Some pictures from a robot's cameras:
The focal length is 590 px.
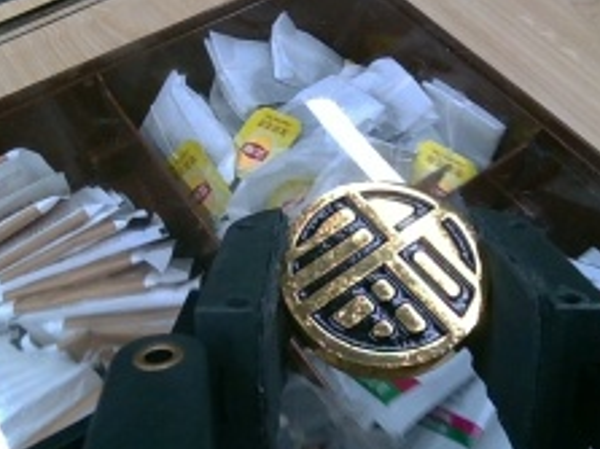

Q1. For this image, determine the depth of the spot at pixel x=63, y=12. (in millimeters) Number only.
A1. 346

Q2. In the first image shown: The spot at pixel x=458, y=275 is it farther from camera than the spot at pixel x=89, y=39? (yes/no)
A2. no

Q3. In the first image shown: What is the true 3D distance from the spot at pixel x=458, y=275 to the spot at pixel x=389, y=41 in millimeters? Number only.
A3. 199

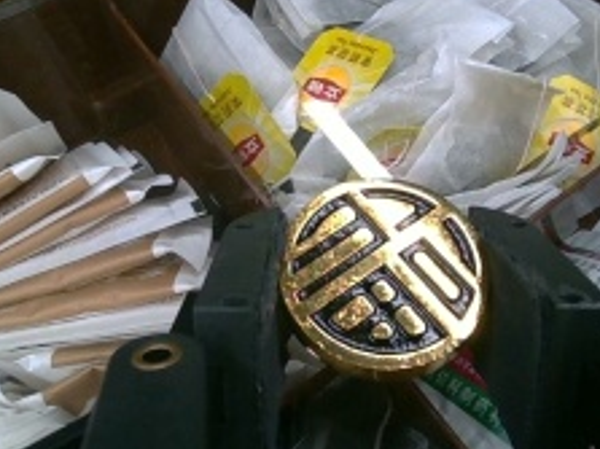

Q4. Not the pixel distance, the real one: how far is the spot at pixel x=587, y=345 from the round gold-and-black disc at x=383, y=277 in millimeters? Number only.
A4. 30

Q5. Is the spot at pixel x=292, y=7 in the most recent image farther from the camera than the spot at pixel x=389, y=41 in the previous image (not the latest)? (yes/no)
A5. no

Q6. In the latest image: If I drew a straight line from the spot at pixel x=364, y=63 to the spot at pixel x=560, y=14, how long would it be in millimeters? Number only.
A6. 59

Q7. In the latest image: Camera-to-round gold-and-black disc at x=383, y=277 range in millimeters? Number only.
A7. 88

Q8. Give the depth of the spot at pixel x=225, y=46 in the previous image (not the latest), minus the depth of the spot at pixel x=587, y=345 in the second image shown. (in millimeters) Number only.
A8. 183

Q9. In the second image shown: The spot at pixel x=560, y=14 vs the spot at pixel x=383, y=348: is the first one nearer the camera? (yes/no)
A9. no

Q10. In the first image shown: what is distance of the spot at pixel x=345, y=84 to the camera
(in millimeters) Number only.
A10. 246

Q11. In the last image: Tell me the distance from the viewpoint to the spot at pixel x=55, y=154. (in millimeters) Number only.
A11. 159

